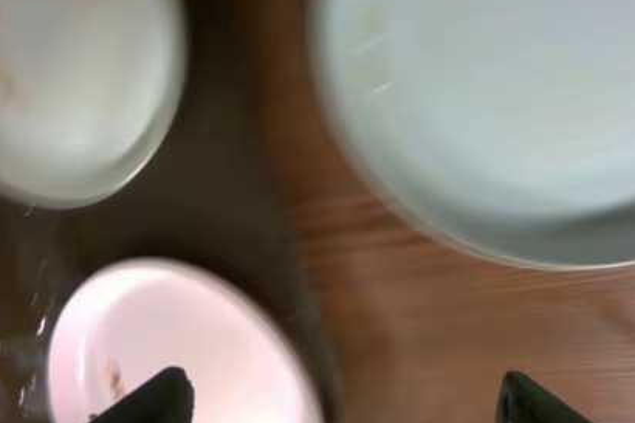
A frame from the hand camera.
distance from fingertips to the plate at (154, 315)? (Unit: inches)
I'd put it at 9.3 inches.
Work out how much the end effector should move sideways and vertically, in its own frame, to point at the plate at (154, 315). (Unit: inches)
Move 4.5 inches left and 4.4 inches down.
